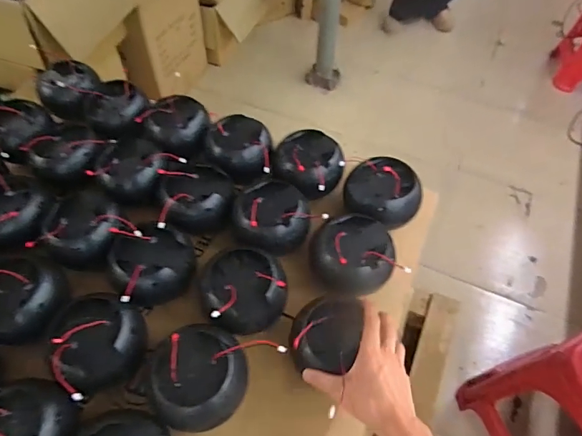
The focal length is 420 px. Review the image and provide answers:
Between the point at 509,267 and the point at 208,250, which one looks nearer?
the point at 208,250

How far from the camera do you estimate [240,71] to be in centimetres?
196.6

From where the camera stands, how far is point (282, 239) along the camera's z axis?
66.3cm

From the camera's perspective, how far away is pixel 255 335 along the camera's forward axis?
57.4cm

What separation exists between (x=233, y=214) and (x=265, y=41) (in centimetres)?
161.3

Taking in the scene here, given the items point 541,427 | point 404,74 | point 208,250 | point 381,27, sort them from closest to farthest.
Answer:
point 208,250 < point 541,427 < point 404,74 < point 381,27

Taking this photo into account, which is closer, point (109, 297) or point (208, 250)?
point (109, 297)

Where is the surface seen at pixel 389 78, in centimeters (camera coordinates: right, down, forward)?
(46.5, -66.0, 200.8)

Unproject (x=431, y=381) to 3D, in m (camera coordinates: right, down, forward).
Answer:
(0.371, 0.435, 1.132)

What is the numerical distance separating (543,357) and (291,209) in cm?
69.7

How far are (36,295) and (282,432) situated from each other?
39.6 cm

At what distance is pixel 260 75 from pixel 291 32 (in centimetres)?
30.1

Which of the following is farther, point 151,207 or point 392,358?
point 151,207

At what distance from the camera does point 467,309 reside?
55.60 inches

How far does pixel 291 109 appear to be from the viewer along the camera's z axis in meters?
1.870

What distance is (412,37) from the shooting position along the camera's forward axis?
227.6 centimetres

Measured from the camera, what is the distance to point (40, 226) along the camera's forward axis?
65.9 cm

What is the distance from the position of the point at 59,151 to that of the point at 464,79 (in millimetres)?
1875

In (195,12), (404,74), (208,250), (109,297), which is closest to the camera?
(109,297)

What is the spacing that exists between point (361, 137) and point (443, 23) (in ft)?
2.951

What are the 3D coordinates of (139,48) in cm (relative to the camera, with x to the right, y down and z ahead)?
(-58.6, -65.2, 158.8)

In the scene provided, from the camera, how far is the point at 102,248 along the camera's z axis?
0.657 m

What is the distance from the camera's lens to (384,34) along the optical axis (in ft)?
7.519
